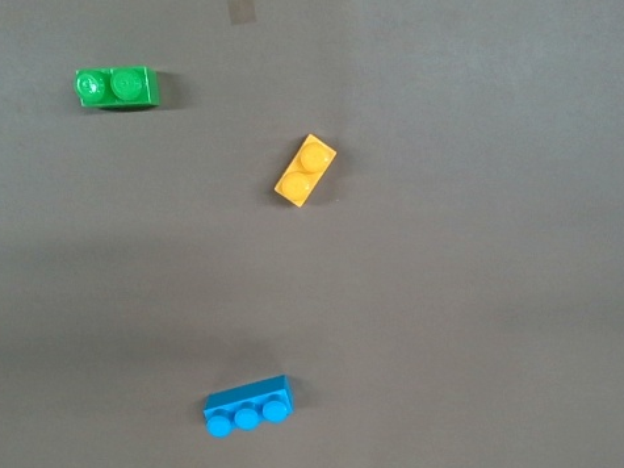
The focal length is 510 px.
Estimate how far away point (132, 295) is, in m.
0.555
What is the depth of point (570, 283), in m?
0.567
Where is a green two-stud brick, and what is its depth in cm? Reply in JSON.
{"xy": [114, 87], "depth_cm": 44.3}
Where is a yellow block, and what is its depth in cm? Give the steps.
Pixel: (305, 172)
Endpoints: (286, 199), (324, 142)
Span in pixels = sqrt((324 - 286)^2 + (199 - 142)^2) = 69 px
Real span ≈ 6.2 cm
Depth = focal length * real span / span in pixels = 510 * 6.2 / 69 = 45.8 cm
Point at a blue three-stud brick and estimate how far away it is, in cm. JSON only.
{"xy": [248, 408], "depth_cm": 55.0}
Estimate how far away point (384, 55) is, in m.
0.486
